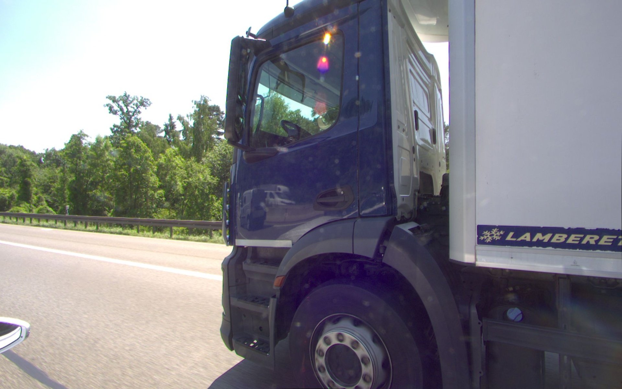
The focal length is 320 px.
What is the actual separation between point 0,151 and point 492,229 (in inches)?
3442

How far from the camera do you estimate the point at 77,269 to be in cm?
717

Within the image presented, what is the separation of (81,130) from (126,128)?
41.4 ft

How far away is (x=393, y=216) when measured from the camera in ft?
6.35

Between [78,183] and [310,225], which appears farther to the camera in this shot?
[78,183]

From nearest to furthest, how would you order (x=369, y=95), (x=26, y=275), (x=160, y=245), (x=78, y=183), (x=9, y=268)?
(x=369, y=95), (x=26, y=275), (x=9, y=268), (x=160, y=245), (x=78, y=183)

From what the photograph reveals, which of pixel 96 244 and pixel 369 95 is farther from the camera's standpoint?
pixel 96 244

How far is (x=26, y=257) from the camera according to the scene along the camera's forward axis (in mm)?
8853

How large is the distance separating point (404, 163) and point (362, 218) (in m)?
0.41

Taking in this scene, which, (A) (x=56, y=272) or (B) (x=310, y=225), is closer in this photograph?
(B) (x=310, y=225)

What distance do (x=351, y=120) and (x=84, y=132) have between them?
4806 centimetres

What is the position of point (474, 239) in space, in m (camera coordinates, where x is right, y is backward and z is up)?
(1.21, -2.36, -0.28)

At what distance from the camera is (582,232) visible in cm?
136

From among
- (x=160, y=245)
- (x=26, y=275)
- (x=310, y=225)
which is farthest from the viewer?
(x=160, y=245)

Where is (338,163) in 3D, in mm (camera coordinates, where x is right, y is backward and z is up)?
(177, -2120, 238)

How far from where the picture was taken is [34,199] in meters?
52.4

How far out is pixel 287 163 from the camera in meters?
2.36

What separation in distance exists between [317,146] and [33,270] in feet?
26.8

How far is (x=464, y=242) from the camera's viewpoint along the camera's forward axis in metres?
2.39

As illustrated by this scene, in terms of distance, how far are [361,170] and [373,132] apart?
0.79 feet

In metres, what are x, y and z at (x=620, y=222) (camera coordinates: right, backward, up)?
(1.29, -1.32, -0.09)

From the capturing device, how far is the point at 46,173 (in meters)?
68.0

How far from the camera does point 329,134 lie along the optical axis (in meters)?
2.38
